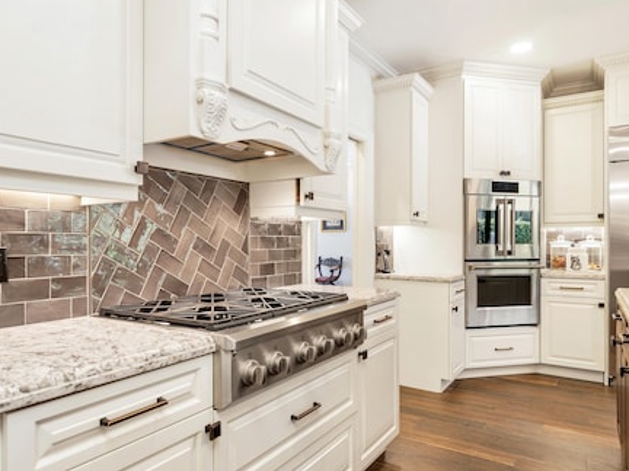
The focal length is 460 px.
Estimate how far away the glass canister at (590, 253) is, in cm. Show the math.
Edges: (590, 234), (590, 271)
True span: about 35.1 cm
Span in pixels = 271 - 234 = 37 px
Distance from the camera = focal length * true span / span in pixels = 460 * 35.1 / 37 = 436.4 cm
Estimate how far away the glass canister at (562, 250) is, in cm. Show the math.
Edges: (563, 234), (555, 269)
True span: about 35.8 cm
Span in pixels = sqrt((563 - 555)^2 + (269 - 234)^2) = 36 px
Distance from the camera = focal length * true span / span in pixels = 460 * 35.8 / 36 = 457.4 cm
